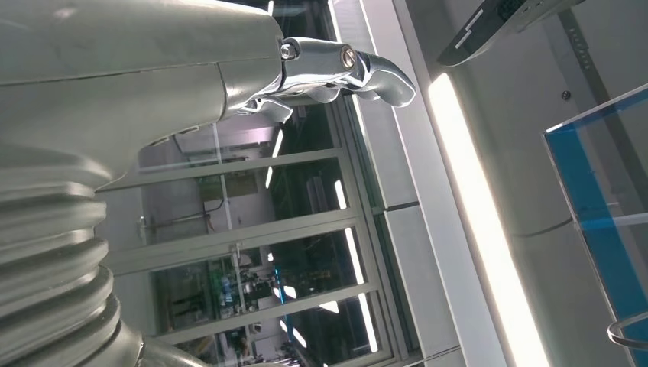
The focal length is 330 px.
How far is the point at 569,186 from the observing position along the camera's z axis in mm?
1283

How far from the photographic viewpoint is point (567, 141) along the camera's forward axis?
4.351 feet
